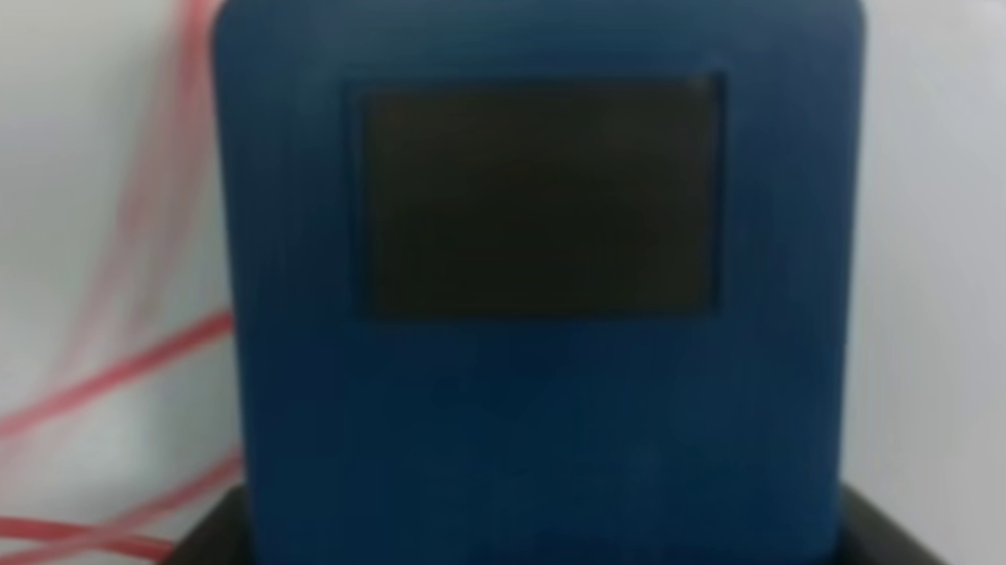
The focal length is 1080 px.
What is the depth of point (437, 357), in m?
0.089
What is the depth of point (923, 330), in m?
0.140
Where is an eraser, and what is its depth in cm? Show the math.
Pixel: (539, 243)
Endpoints: (238, 349), (844, 349)
Size in the image = 844 − 238 = 606 px
Actual size ≈ 5.0 cm
Distance from the camera = focal length × actual size ÷ size in the image = 1080 × 5.0 ÷ 606 = 8.9 cm
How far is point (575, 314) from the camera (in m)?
0.088
